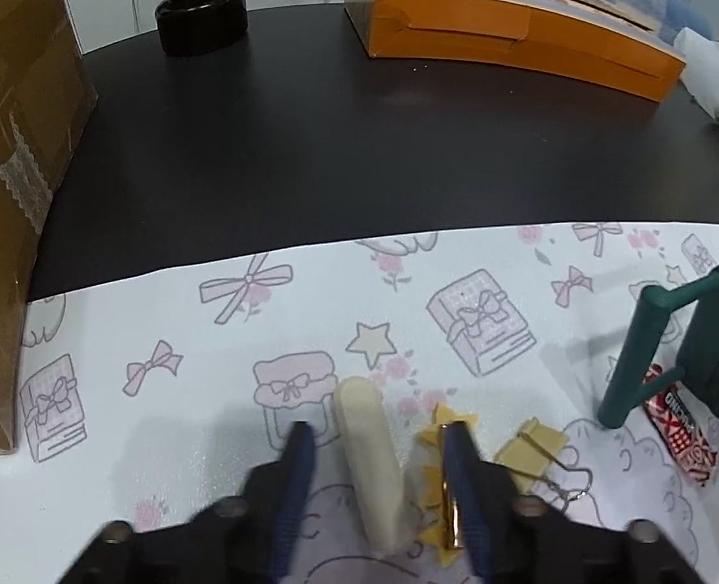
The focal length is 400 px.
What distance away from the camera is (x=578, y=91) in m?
0.281

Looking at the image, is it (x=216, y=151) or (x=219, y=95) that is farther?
(x=219, y=95)

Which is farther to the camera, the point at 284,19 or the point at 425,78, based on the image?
the point at 284,19

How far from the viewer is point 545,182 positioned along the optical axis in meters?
0.207

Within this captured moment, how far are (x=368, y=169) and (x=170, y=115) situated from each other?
143 millimetres

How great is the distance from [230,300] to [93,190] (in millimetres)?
126

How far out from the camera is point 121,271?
0.162 m

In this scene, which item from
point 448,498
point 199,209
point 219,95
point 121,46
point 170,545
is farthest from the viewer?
point 121,46

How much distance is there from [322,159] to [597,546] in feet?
0.662

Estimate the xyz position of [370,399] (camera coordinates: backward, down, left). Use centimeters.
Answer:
(-13.3, 3.7, -0.4)

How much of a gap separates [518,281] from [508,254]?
15 millimetres

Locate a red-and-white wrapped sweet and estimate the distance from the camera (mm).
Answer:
(683, 429), 127 mm

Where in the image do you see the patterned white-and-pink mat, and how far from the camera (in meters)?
[177, 393], 0.136 meters

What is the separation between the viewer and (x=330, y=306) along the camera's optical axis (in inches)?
6.23

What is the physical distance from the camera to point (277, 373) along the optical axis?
5.63 inches

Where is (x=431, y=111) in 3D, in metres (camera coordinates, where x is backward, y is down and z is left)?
(-0.232, -0.116, -0.044)

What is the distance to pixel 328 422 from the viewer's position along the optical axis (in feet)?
0.444

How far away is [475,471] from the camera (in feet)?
0.292

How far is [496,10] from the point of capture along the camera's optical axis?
232 mm
